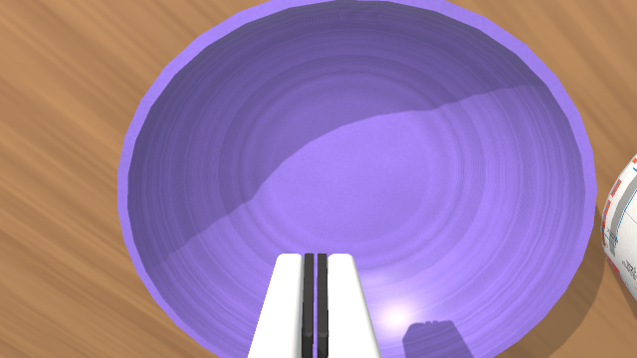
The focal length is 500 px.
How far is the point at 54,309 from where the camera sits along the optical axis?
0.731 feet

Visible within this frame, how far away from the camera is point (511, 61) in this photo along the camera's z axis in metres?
0.128

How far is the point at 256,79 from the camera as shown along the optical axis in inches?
6.14

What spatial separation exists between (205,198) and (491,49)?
0.340ft

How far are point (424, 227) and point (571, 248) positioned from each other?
53 mm

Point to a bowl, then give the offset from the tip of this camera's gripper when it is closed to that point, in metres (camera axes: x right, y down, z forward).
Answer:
(360, 172), offset (0.016, -0.023, 0.068)

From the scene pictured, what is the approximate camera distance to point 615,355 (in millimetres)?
219

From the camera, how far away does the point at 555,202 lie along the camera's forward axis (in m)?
0.152

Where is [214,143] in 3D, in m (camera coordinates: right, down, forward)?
(-0.035, -0.012, 0.168)

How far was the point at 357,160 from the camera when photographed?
17.7 cm

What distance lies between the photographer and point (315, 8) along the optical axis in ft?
0.411

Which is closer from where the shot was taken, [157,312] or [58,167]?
[58,167]

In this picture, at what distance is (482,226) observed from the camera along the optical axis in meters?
0.177

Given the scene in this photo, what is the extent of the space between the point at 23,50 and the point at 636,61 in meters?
0.199

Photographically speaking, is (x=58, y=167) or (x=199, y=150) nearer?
(x=199, y=150)

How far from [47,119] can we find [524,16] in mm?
164

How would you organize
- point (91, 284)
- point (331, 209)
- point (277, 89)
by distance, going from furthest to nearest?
point (91, 284), point (331, 209), point (277, 89)

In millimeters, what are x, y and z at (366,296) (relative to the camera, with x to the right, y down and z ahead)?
(19, 46, 195)
